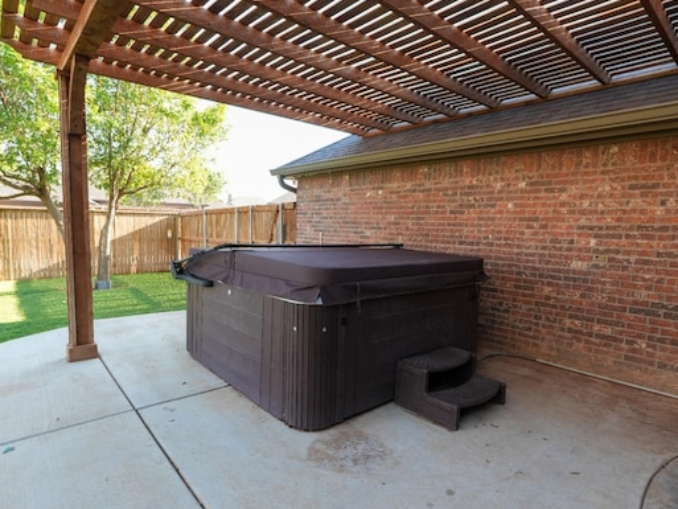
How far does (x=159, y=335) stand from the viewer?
17.1ft

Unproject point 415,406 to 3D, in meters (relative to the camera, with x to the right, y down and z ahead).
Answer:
(0.62, 1.23, 3.12)

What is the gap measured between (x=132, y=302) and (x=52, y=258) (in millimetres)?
4924

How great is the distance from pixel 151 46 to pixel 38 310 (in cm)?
558

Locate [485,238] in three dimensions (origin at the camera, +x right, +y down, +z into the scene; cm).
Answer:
(180, -19, 475)

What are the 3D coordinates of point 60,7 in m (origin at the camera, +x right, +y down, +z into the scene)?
(-2.12, -1.88, 3.04)

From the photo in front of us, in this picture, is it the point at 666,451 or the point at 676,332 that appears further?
the point at 676,332

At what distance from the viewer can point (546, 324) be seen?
4267mm

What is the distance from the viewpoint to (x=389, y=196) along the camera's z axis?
5846 millimetres

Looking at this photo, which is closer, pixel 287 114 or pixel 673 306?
pixel 673 306

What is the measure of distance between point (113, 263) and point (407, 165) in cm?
1004

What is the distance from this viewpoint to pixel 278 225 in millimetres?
8354

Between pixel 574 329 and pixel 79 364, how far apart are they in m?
5.22

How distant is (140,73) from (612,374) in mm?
5886

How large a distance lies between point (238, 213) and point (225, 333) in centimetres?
654

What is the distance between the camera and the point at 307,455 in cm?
253

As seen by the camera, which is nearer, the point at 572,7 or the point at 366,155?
the point at 572,7

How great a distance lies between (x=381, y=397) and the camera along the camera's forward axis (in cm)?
324

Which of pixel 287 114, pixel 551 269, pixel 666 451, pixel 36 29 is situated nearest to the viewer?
pixel 666 451

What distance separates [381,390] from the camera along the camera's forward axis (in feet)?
10.6

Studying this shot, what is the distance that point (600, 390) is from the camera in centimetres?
359

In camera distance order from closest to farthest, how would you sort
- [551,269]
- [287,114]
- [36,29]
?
[36,29]
[551,269]
[287,114]

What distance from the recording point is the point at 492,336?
4751mm
